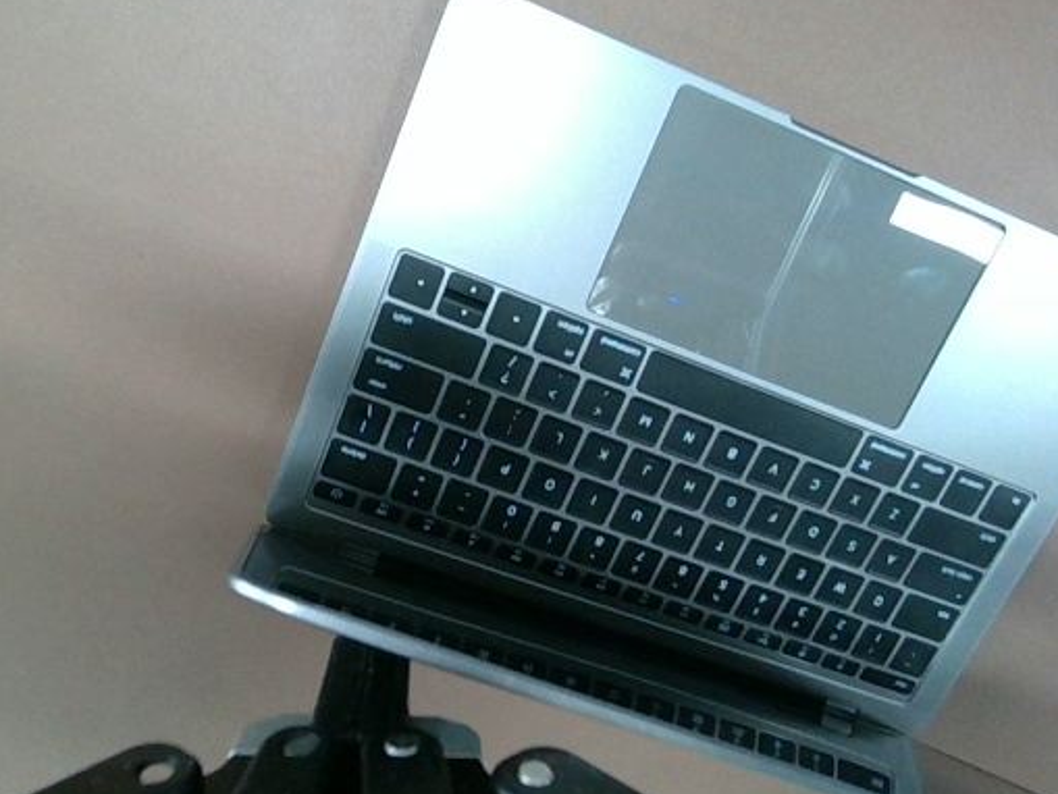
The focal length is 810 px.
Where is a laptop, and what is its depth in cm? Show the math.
Pixel: (684, 435)
Endpoints: (650, 732), (866, 156)
Apparent size = sqrt((866 - 650)**2 + (732 - 156)**2) = 615 px
Real size ~ 21.6 cm
Distance = focal length * real size / apparent size = 810 * 21.6 / 615 = 28.4 cm
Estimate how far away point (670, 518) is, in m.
0.317
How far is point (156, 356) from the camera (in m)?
0.300
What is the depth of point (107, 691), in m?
0.335
